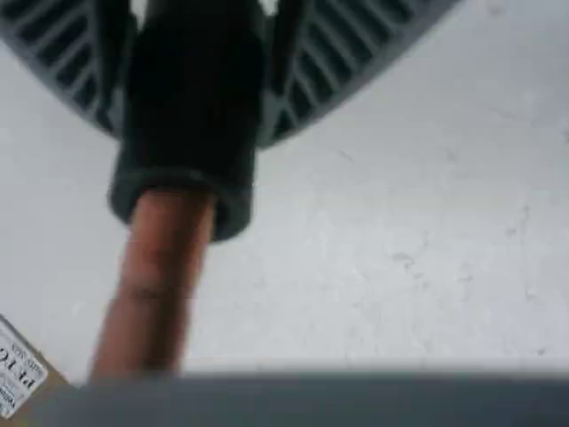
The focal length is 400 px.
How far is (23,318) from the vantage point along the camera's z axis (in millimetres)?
230

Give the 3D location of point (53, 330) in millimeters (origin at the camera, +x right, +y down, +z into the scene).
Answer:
(-128, 70, 230)

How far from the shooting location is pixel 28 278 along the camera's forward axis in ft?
0.788

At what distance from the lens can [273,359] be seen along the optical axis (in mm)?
241

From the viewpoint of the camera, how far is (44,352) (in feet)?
0.734

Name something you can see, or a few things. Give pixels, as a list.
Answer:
- black sleeve (182, 143)

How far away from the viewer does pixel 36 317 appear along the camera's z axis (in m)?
0.231

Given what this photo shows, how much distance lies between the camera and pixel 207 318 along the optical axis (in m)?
0.246

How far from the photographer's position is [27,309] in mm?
233

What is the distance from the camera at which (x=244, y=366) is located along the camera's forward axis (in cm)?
23.7
